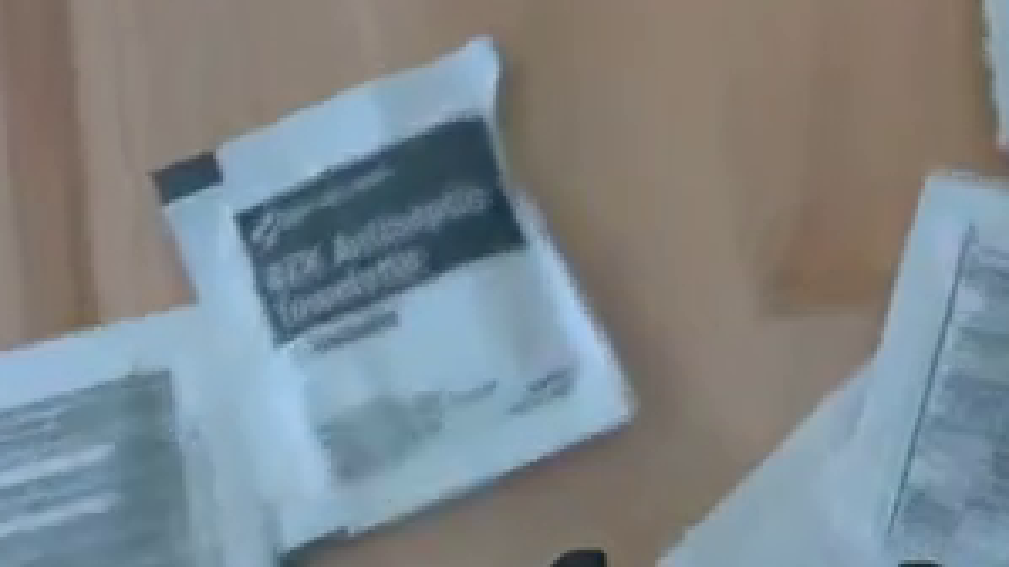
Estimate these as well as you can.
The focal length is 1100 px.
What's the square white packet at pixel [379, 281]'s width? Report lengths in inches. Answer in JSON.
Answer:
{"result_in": 1.7}
